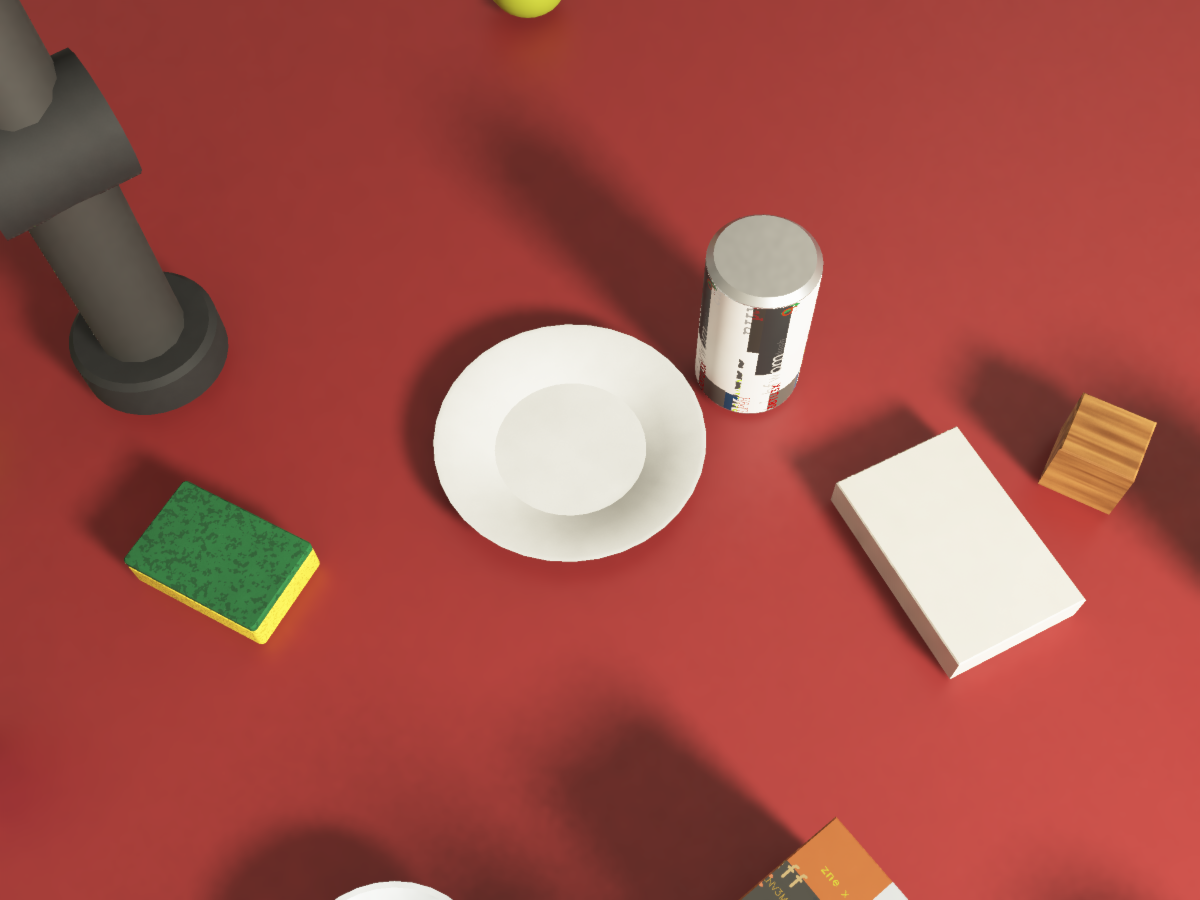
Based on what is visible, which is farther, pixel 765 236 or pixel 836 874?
pixel 765 236

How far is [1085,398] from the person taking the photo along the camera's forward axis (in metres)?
0.76

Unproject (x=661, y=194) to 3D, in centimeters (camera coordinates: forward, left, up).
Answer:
(89.3, -4.3, 17.9)

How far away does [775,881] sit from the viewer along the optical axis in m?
0.59

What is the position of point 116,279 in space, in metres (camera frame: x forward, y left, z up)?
(0.721, 0.274, 0.097)

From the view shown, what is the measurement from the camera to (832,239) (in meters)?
0.87

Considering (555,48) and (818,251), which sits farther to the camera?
(555,48)

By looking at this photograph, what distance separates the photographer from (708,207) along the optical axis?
2.911ft

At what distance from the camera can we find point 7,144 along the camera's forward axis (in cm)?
62.1

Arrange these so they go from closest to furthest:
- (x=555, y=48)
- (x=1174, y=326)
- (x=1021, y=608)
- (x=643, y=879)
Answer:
(x=643, y=879)
(x=1021, y=608)
(x=1174, y=326)
(x=555, y=48)

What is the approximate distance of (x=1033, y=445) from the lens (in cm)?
79.2

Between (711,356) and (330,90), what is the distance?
384 millimetres

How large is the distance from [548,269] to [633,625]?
0.861 feet

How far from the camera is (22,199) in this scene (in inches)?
24.95

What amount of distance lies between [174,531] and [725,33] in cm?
55.1

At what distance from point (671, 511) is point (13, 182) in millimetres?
392

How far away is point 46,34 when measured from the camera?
97.7cm
